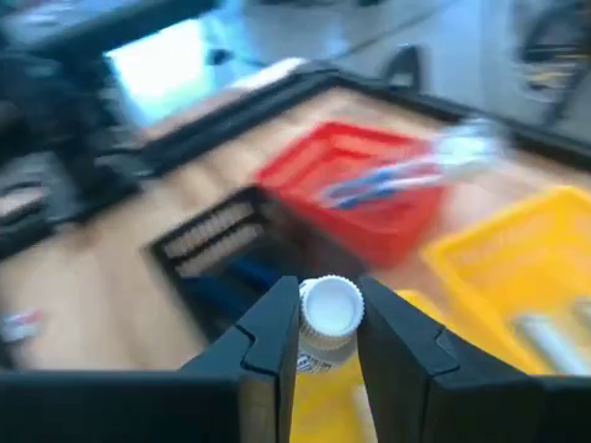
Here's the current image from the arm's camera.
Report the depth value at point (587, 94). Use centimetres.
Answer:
181.5
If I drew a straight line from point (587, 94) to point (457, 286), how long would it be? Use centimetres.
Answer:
211.4
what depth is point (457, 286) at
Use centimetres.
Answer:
22.7
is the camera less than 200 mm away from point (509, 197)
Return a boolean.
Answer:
False
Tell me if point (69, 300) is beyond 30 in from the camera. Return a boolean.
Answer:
False
